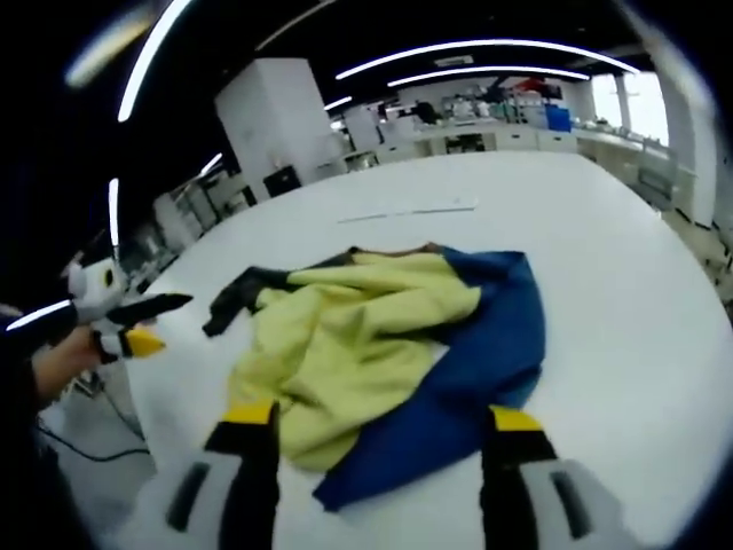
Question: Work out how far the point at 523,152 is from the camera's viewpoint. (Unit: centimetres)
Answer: 61.9 centimetres

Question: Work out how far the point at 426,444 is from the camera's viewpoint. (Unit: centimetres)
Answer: 13.1 centimetres

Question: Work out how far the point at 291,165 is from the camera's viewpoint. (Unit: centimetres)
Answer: 232.0 centimetres

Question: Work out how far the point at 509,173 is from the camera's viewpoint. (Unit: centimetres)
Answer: 48.0 centimetres

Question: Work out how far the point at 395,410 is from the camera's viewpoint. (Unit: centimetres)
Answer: 15.5 centimetres

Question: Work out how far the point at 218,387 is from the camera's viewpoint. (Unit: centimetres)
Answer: 23.3 centimetres

